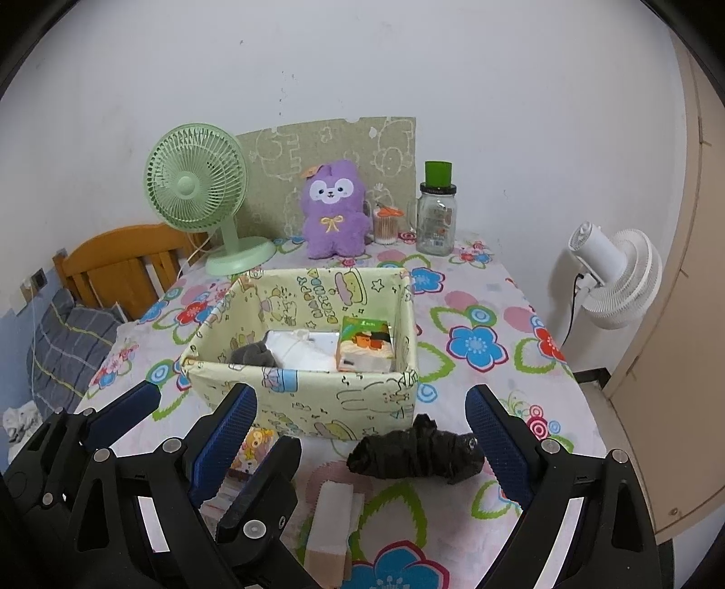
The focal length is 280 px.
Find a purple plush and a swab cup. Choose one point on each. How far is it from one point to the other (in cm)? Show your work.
Purple plush: at (335, 213), depth ~ 52.5 cm
Swab cup: at (385, 224), depth ~ 57.5 cm
Gap in the image plane ~ 10.3 cm
Depth gap = 57.5 - 52.5 = 5.0 cm
Straight-line distance = sqrt(gap in the image plane**2 + depth gap**2) = sqrt(10.3**2 + 5.0**2) = 11.4 cm
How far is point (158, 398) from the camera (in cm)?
13.0
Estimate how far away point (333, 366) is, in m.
0.276
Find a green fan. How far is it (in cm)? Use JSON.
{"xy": [200, 195], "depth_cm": 40.3}
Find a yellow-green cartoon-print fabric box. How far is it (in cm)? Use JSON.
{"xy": [313, 390], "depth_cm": 19.0}
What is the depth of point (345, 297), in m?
0.318
